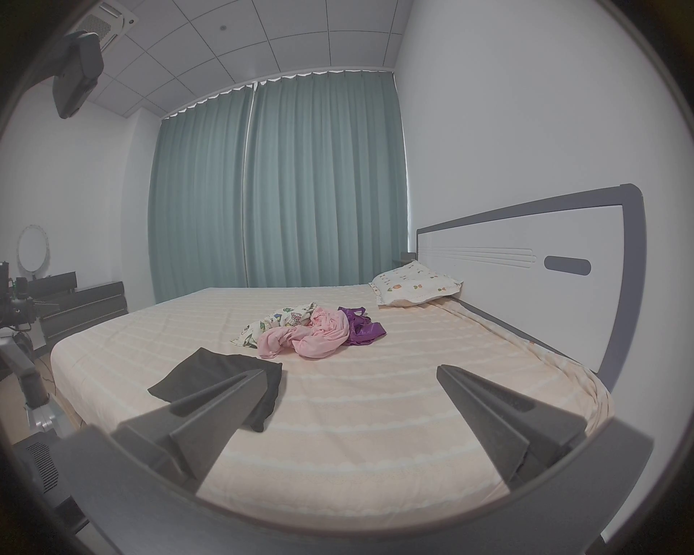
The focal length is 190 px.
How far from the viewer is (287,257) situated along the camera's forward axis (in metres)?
1.87

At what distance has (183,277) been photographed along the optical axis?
1.90 metres

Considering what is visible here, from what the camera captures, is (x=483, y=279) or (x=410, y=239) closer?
(x=483, y=279)

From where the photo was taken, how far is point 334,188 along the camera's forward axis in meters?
1.77

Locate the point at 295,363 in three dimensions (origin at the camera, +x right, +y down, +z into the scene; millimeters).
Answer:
(-144, 239, 488)

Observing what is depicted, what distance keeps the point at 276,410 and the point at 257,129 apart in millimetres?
2477

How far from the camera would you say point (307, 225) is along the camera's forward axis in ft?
5.99

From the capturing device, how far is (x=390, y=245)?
6.234 ft

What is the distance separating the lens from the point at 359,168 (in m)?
1.74

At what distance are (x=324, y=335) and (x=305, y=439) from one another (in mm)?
313

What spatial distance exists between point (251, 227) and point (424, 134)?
1.84 metres

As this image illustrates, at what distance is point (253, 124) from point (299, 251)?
5.208 ft

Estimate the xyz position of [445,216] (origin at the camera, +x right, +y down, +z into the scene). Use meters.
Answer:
(0.615, -0.377, 1.046)

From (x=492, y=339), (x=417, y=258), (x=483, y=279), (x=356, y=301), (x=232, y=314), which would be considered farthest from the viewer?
(x=417, y=258)

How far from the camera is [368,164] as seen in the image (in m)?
1.74

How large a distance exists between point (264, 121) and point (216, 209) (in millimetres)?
1135

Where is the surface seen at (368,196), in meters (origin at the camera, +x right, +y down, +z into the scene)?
(0.228, -0.827, 1.794)

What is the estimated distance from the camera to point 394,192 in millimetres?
1793

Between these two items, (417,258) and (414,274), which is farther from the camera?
(417,258)

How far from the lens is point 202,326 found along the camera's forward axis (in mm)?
702

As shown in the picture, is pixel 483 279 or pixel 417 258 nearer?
pixel 483 279

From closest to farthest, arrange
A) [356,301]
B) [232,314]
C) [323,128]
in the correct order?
[232,314], [356,301], [323,128]

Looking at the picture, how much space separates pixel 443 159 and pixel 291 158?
148.0 cm
